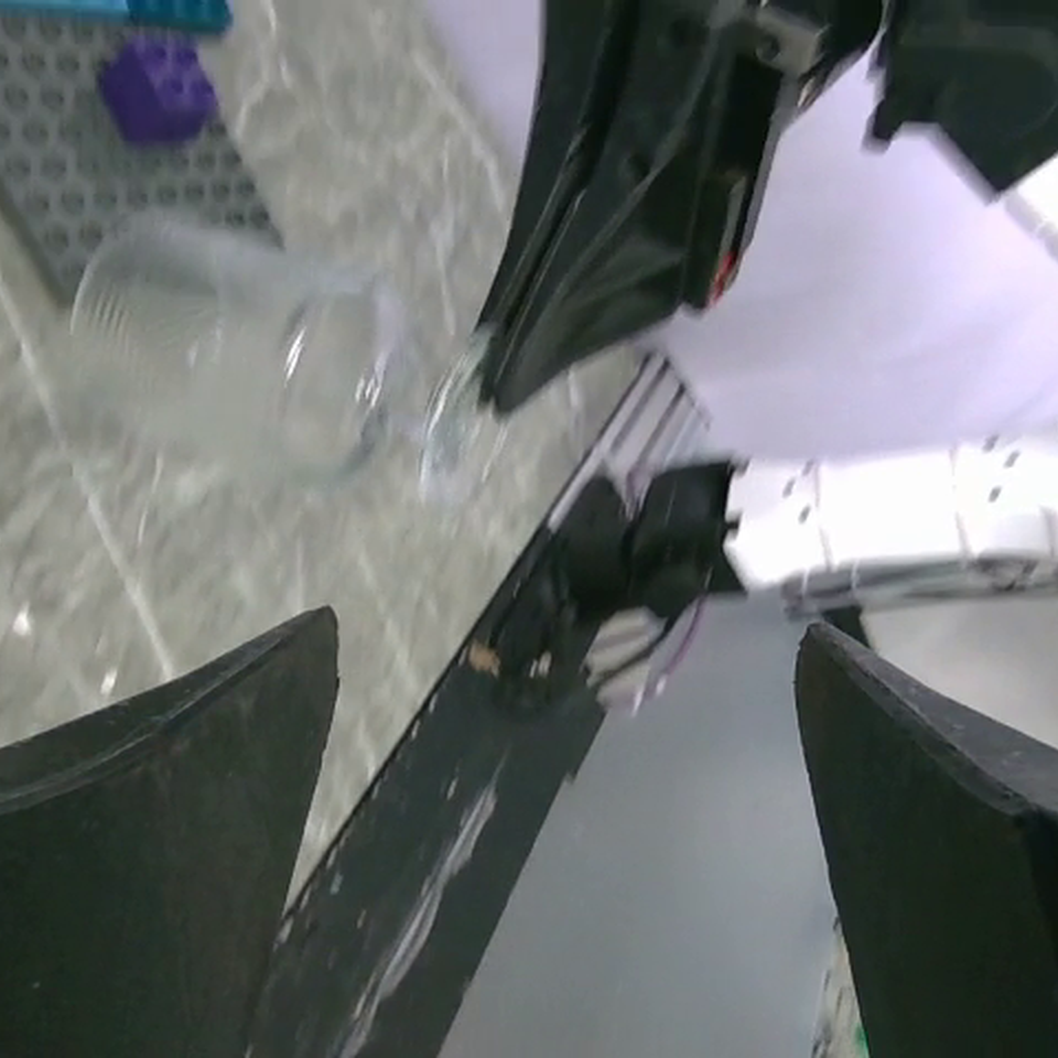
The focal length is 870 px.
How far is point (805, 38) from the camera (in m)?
0.217
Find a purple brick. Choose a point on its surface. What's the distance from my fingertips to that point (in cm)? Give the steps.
Where the fingertips would meet: at (566, 637), depth ≈ 14.9 cm
Purple brick: at (159, 91), depth ≈ 38.9 cm
Forward = object depth − fingertip depth = 38.9 − 14.9 = 24.0 cm
Right of the fingertips ≈ -19.5 cm
Down from the fingertips ≈ -21.9 cm
Total distance = √(forward² + right² + down²) = √(24.0² + (-19.5)² + (-21.9)²) = 37.9 cm
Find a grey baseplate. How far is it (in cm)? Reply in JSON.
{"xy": [54, 155], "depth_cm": 38.2}
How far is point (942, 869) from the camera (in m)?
0.085
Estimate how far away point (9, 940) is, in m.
0.067
